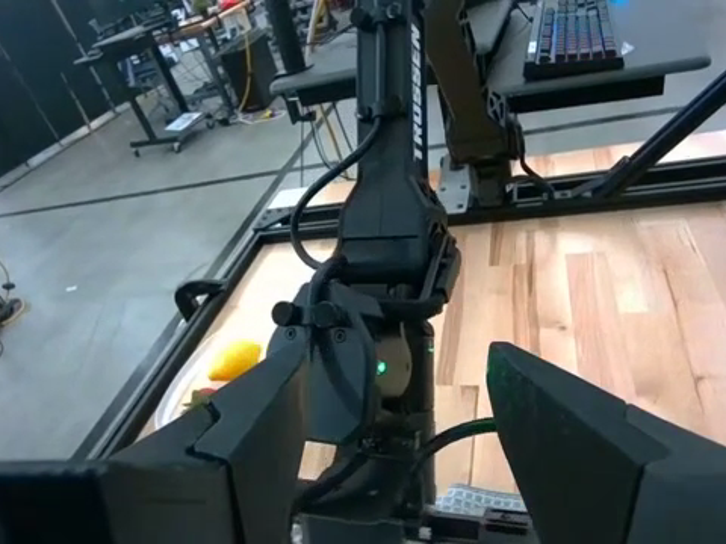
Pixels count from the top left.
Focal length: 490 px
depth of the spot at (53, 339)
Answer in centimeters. Approximately 230.5 centimeters.
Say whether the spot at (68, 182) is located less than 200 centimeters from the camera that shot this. No.
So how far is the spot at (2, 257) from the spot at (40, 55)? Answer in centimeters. Approximately 240.1 centimeters.
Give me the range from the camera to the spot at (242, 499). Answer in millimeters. Approximately 62 millimeters.
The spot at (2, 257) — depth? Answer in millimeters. Approximately 3279 millimeters.
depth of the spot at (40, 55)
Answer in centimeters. Approximately 454.8 centimeters.
